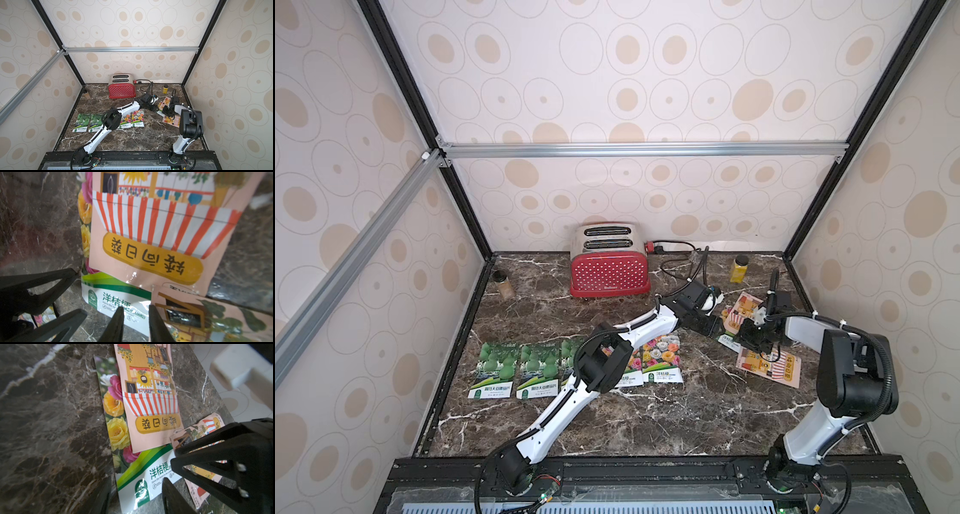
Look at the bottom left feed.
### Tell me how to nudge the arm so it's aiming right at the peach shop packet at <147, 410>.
1.7 cm to the right and 4.8 cm up

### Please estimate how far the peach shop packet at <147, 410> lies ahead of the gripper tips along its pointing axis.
roughly 7.2 cm

